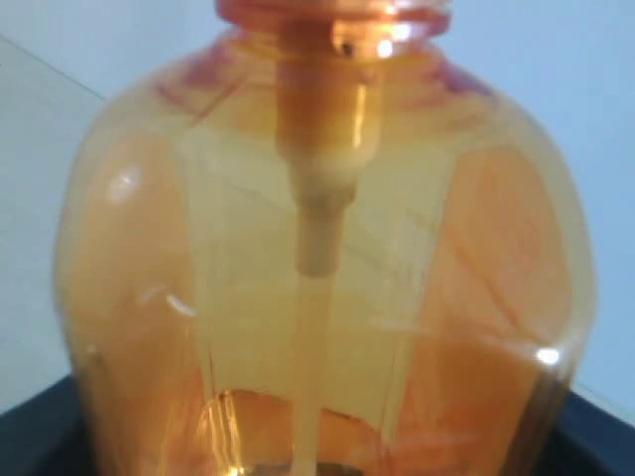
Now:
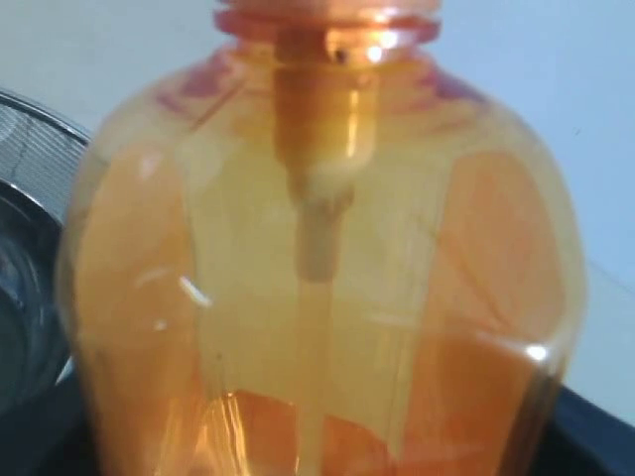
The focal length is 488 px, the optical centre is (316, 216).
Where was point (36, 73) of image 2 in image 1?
out of view
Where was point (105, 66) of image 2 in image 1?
out of view
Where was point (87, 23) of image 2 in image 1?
out of view
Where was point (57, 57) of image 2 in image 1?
out of view
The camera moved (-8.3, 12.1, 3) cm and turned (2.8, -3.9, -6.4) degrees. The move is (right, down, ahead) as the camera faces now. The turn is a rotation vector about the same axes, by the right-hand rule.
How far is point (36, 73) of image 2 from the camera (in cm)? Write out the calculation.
In image 1: out of view, so can't triangulate
Estimated depth ≈ 36.8 cm
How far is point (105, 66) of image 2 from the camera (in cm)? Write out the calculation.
In image 1: out of view, so can't triangulate
Estimated depth ≈ 40.9 cm
